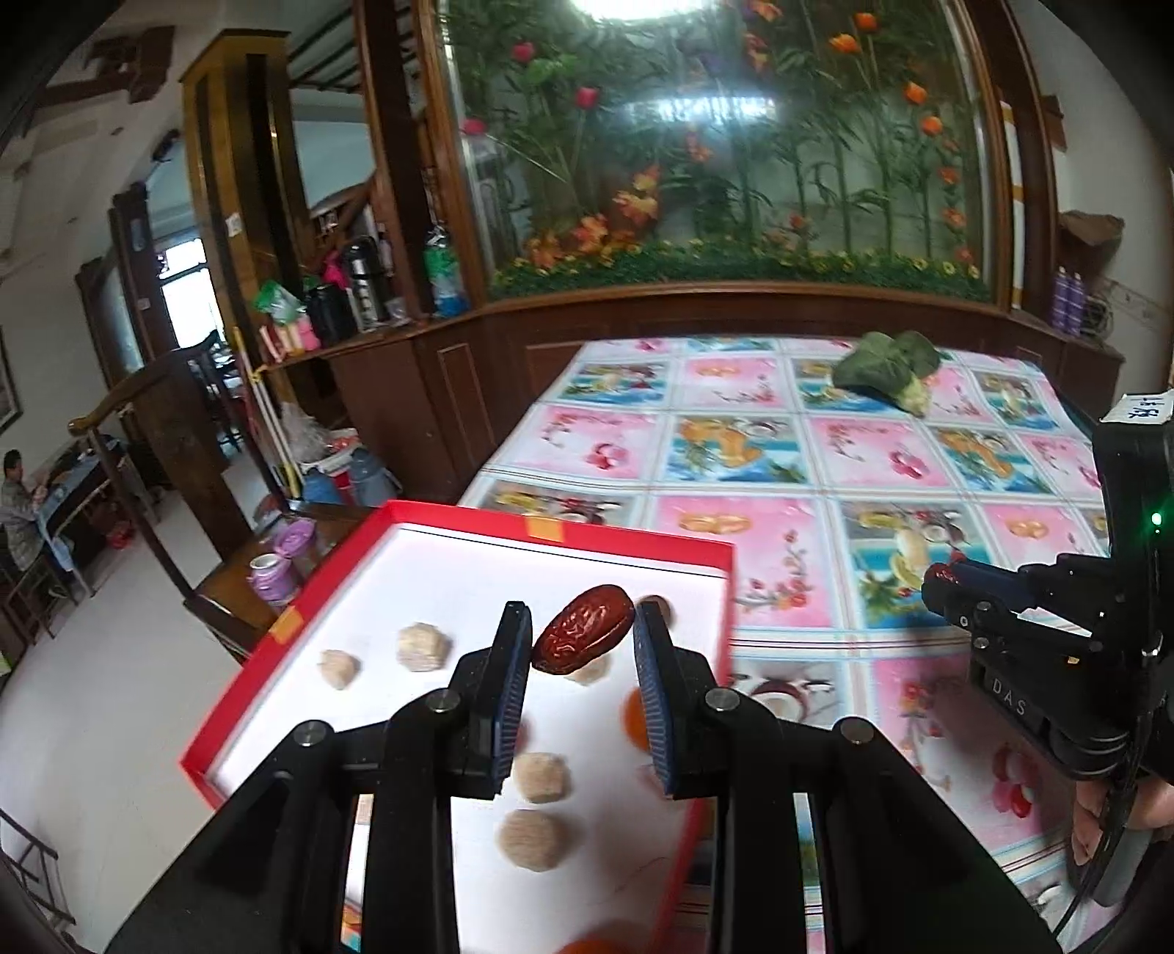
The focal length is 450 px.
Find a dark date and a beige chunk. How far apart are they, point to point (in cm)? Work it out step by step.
Dark date: pixel (593, 624), depth ≈ 11.7 cm
Beige chunk: pixel (532, 839), depth ≈ 13.8 cm
Difference in the image plane ≈ 10.2 cm
Depth difference = 13.8 - 11.7 = 2.1 cm
Total distance = √(difference in the image plane² + depth difference²) = √(10.2² + 2.1²) = 10.4 cm
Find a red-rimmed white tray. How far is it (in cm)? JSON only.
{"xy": [446, 568], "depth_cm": 31.0}
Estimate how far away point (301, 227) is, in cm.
153.7
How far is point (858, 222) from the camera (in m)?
1.006
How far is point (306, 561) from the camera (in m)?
0.516
